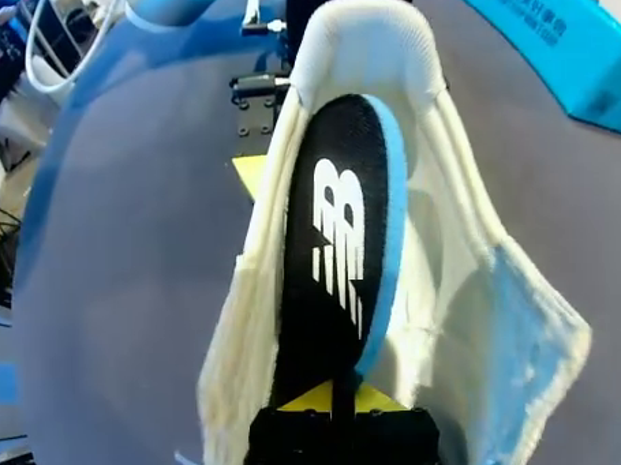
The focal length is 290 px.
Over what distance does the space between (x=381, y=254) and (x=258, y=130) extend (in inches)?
4.09

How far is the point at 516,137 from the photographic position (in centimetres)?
19.7

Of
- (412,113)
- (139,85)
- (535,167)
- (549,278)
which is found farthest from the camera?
(139,85)

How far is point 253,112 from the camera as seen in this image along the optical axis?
0.496ft

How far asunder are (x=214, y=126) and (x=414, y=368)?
22.1 cm

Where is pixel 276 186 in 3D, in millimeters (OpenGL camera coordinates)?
(-12, 16, -95)

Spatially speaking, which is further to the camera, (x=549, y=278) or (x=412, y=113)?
(x=549, y=278)

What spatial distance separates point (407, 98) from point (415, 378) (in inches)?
5.47

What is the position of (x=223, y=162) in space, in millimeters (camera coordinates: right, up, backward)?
(-63, 51, -195)

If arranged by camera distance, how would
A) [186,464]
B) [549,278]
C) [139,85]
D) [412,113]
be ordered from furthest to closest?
1. [139,85]
2. [549,278]
3. [186,464]
4. [412,113]

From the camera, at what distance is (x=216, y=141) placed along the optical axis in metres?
0.204

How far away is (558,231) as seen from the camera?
0.534ft

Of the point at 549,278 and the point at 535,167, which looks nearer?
the point at 549,278

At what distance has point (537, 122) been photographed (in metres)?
0.206

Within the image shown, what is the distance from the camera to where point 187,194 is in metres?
0.188

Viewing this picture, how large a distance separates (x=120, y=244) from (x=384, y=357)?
195 millimetres

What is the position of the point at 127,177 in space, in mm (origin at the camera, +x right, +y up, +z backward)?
(-152, 51, -201)

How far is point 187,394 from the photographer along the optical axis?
0.457 ft

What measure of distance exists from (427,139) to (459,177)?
0.072 ft

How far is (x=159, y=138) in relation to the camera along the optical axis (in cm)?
21.3

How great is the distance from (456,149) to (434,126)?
0.012 m

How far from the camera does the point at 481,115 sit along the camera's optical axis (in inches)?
8.08

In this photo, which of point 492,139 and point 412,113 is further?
point 492,139
